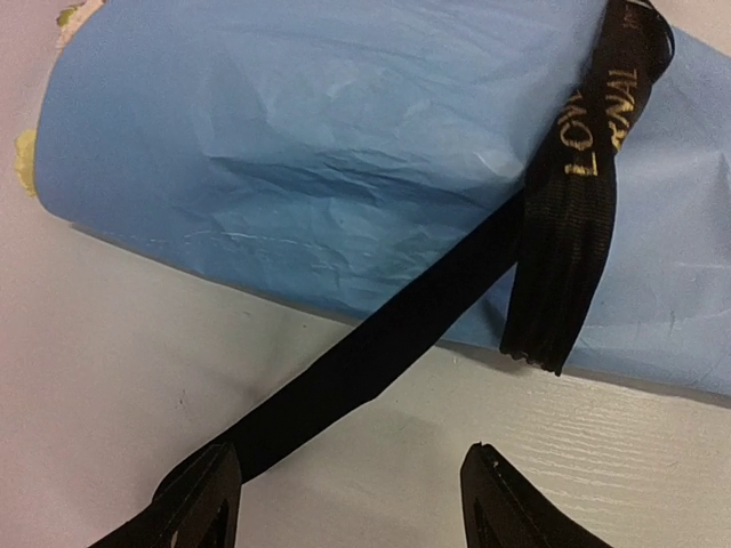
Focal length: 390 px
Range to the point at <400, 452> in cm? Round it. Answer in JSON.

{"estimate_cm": 14}

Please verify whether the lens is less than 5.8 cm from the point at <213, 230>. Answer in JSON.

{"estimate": false}

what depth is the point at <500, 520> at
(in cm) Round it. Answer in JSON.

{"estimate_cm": 7}

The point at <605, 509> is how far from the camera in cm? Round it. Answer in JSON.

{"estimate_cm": 11}

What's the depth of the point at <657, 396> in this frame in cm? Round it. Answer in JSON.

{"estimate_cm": 12}

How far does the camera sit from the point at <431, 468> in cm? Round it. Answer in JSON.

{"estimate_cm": 14}

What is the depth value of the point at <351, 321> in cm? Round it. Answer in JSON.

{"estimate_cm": 16}

